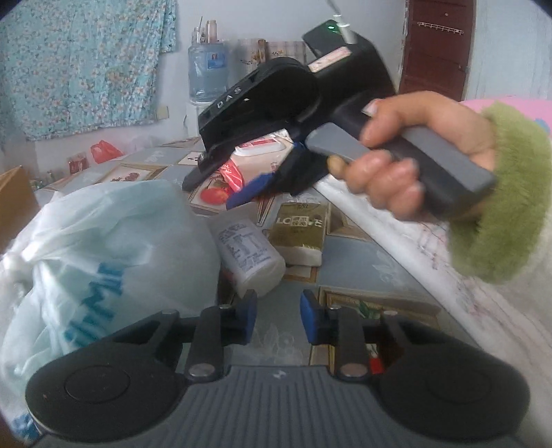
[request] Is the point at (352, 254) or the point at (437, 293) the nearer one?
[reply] the point at (437, 293)
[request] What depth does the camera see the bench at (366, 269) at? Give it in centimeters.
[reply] 24.0 cm
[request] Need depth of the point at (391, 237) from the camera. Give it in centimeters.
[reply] 25.0 cm
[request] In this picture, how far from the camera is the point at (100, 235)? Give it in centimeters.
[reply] 12.7 cm
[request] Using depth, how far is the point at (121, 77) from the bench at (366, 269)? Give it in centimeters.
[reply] 174.5 cm
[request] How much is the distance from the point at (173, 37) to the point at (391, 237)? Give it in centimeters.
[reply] 174.0 cm
